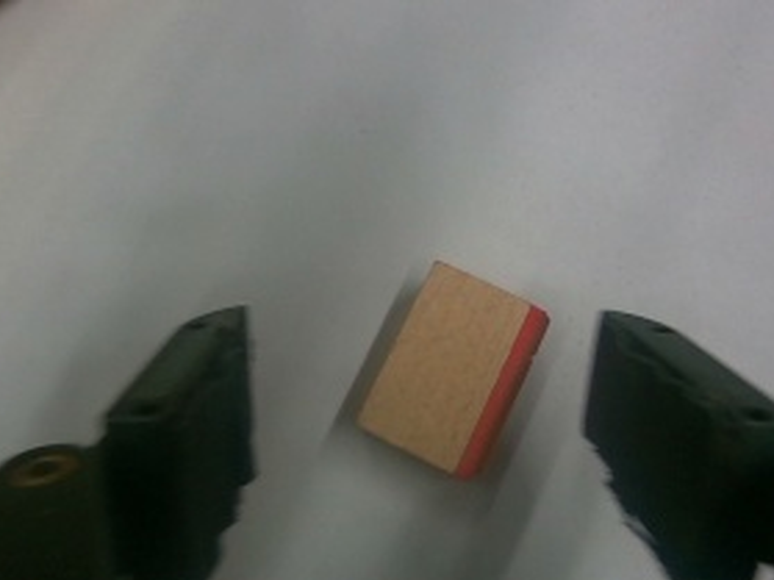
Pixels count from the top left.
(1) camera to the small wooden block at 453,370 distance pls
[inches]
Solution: 4 in
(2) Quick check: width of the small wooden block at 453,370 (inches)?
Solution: 1 in
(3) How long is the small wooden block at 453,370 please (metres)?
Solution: 0.03 m
